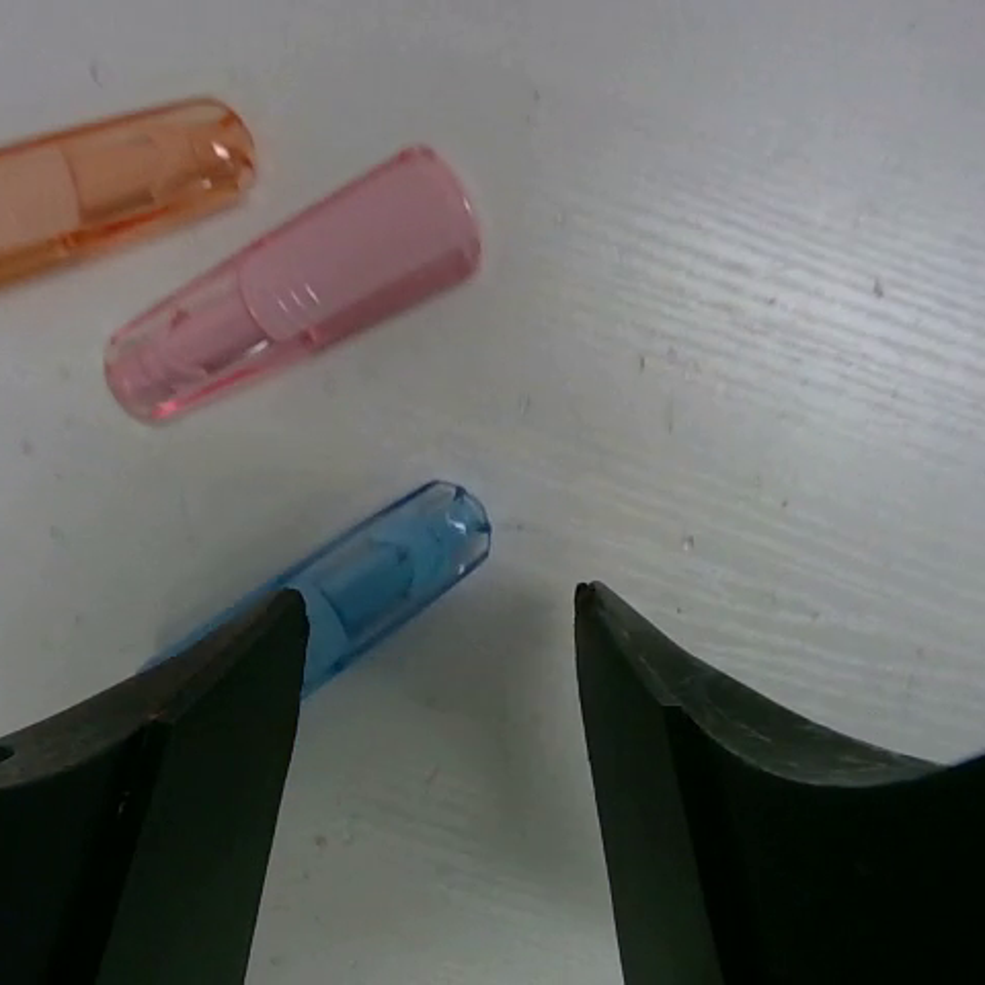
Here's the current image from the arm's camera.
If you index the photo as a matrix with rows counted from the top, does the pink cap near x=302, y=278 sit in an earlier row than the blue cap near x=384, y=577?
yes
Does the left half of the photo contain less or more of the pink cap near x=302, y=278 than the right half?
more
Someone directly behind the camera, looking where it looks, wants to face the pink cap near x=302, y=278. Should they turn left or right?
left
